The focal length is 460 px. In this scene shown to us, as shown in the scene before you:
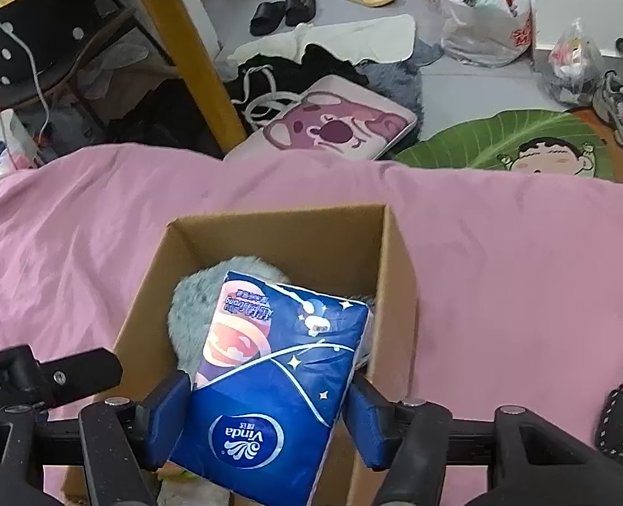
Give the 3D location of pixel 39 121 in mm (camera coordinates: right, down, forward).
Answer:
(-732, -370, 1061)

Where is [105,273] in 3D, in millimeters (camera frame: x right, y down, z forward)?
(-199, 18, 416)

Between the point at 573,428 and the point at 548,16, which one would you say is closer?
the point at 573,428

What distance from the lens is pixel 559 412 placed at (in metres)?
0.24

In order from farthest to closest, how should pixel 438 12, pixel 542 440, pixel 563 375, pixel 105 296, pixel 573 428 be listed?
1. pixel 438 12
2. pixel 105 296
3. pixel 563 375
4. pixel 573 428
5. pixel 542 440

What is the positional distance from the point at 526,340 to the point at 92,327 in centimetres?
35.1

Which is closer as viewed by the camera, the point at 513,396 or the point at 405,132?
the point at 513,396

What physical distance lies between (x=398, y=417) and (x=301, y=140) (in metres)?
0.93

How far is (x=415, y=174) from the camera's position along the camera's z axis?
37.9 centimetres

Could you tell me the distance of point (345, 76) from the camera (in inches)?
46.07

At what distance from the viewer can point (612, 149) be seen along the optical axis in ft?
2.89

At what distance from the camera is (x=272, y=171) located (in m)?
0.42

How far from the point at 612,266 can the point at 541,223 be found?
0.07 meters

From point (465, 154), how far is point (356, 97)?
0.29 m

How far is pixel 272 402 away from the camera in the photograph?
0.12 meters

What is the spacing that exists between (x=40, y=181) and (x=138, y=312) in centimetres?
37.9

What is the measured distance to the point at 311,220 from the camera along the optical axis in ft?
0.90

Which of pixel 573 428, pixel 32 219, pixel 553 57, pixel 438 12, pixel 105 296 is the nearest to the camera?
pixel 573 428

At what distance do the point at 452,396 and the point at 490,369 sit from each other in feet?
0.10

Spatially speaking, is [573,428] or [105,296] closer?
[573,428]

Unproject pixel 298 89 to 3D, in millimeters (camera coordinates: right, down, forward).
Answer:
(-28, -423, 1142)

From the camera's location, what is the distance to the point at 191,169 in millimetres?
458

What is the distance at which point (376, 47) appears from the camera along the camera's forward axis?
1.32 metres
